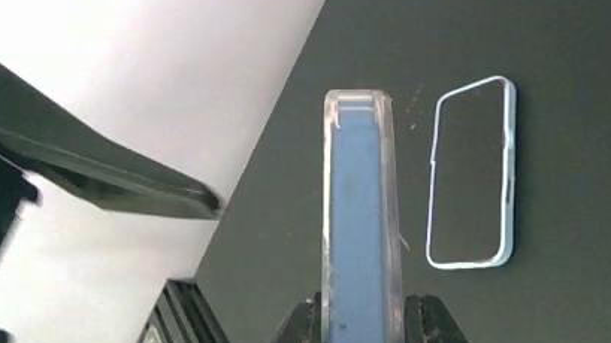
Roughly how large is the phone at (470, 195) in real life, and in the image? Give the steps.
Actual size ≈ 15.3 cm
Edges: (469, 268), (473, 83)
Size in the image = √((473 - 469)² + (268 - 83)²) = 185 px
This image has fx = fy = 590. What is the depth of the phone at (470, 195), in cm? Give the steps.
Depth = focal length · actual size / size in the image = 590 · 15.3 / 185 = 48.8 cm
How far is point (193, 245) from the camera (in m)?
0.846
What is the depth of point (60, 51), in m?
0.686
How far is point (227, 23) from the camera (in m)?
0.769
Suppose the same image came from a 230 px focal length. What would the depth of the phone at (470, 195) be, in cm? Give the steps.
Depth = focal length · actual size / size in the image = 230 · 15.3 / 185 = 19.0 cm
